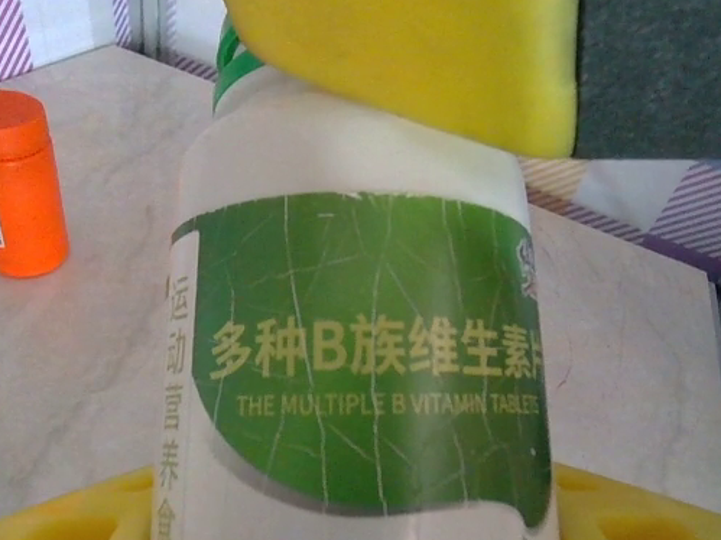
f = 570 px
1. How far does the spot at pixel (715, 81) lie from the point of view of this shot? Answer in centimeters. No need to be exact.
6
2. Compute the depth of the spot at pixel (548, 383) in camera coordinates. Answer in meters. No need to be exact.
0.39
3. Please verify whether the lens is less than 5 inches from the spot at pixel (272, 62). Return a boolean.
true
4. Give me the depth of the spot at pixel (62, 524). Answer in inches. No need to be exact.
3
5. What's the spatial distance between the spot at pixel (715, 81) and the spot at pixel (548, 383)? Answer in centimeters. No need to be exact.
36
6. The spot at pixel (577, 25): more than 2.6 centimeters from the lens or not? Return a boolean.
true
